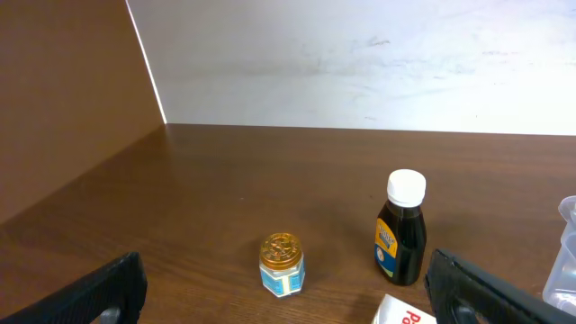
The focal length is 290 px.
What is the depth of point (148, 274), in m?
0.322
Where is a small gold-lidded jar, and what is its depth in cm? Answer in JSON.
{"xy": [281, 264], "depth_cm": 26.0}
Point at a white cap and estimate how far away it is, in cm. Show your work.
Position in the image: (407, 188)
Opposite edges: (406, 169), (406, 207)
Apparent span = 207 − 169 = 38 px
Physical span ≈ 3.4 cm
Distance = focal length × physical span / apparent span = 290 × 3.4 / 38 = 25.9 cm
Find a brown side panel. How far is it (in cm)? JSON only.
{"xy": [63, 100], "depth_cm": 52.4}
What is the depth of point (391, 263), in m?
0.275
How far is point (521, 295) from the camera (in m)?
0.064
